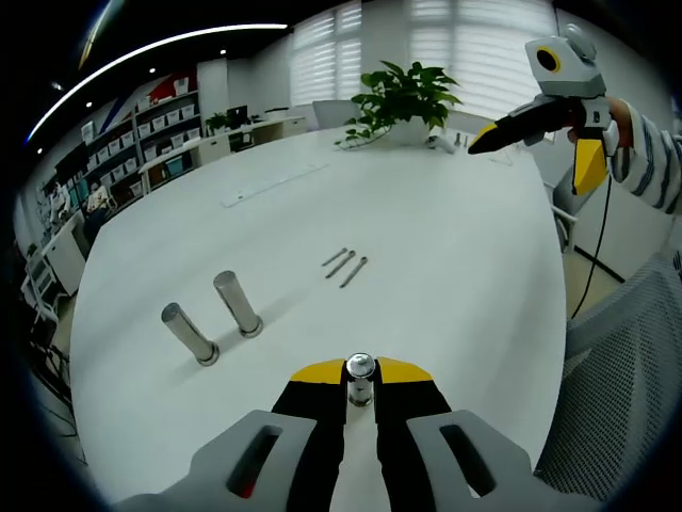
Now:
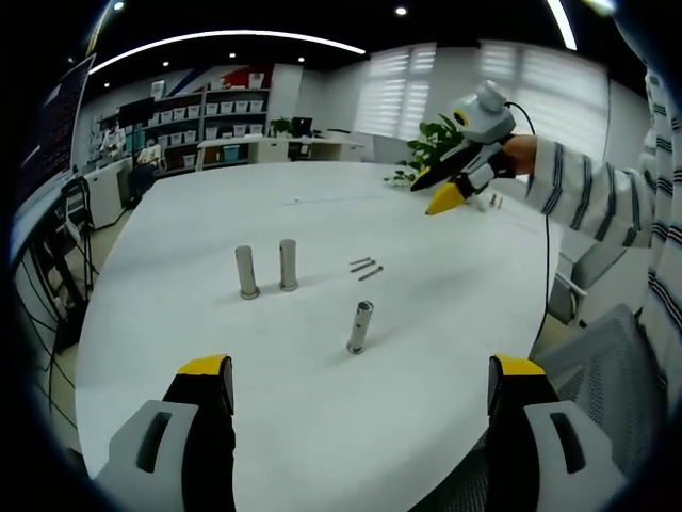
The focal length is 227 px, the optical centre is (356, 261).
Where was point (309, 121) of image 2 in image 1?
[244, 108]
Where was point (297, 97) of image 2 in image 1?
[227, 89]
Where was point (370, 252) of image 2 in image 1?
[343, 240]
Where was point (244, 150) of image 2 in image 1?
[187, 158]
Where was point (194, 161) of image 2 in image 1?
[141, 187]
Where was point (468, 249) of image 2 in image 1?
[456, 200]
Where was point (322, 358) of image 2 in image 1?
hidden
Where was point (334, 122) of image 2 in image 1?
[269, 102]
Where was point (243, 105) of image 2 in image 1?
[175, 114]
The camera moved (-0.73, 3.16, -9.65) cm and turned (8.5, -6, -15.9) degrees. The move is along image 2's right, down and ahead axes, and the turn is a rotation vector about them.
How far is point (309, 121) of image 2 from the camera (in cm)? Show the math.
Same point in image 1: (244, 108)
Lens distortion: too large to triangulate
Depth by eye ≈ 319.3 cm
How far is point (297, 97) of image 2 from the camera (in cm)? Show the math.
Same point in image 1: (227, 89)
Lens distortion: too large to triangulate
Depth by eye ≈ 420.6 cm
